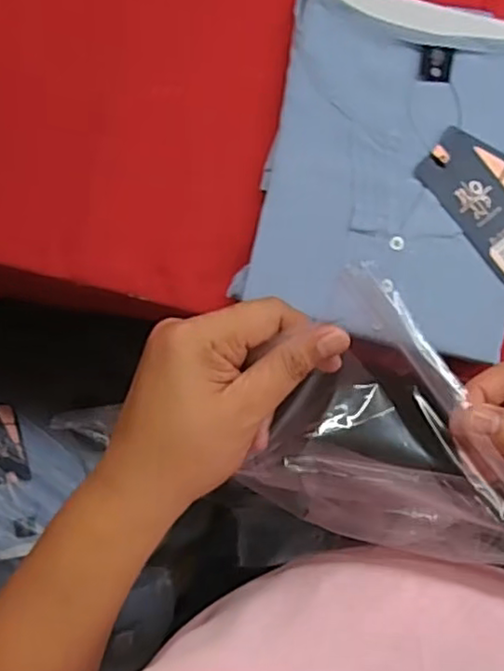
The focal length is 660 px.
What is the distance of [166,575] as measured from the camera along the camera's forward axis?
3.136ft

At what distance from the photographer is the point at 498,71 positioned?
1.703 feet

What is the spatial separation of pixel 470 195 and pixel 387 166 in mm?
68

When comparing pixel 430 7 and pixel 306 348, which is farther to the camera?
pixel 430 7

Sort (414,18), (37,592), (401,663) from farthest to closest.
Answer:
(414,18) > (37,592) > (401,663)

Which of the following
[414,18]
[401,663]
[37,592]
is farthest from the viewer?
[414,18]

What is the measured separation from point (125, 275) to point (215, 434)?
28.2 centimetres

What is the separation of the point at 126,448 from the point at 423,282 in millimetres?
284

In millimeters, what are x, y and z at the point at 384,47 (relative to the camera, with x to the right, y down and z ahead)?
(104, -217, 536)

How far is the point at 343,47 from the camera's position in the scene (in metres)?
0.54

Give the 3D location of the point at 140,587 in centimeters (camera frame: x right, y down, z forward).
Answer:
(-15.7, 35.7, 92.1)

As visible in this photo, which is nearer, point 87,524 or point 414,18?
point 87,524

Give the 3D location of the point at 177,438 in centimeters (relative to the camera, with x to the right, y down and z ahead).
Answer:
(-3.5, 5.1, 32.2)

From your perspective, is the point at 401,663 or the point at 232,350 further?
the point at 232,350

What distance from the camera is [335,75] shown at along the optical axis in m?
0.54

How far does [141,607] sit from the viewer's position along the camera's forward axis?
91.3 cm

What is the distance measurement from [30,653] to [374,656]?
166 millimetres

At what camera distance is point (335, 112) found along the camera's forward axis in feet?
1.76

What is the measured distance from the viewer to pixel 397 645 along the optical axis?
0.902ft

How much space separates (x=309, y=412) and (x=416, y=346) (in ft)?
0.23

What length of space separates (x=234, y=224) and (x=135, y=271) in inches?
3.57

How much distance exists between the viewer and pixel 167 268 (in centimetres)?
57.4

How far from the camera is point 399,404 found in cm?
32.9
